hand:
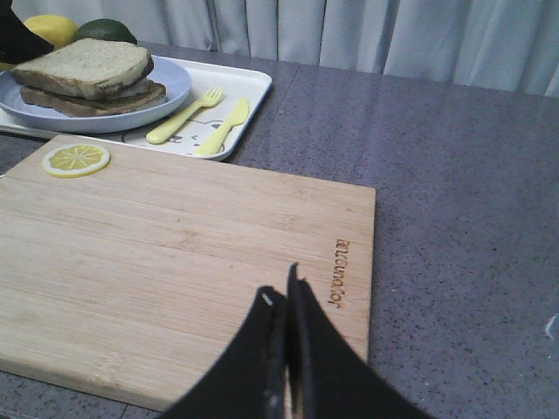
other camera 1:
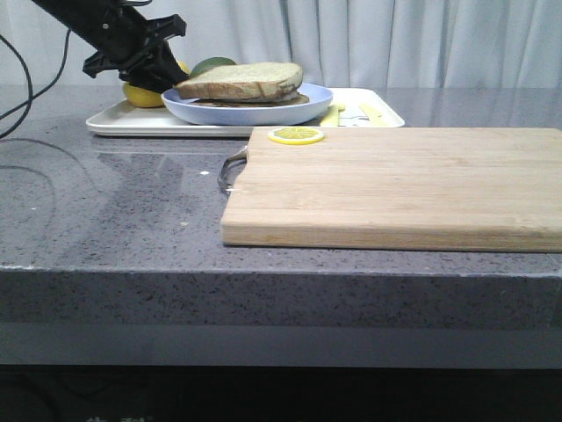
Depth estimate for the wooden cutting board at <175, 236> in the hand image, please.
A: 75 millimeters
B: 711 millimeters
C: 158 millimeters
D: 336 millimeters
D
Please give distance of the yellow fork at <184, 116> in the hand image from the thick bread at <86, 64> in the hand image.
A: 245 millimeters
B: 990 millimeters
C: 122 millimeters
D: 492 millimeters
C
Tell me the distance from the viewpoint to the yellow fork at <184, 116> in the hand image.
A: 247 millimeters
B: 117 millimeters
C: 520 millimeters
C
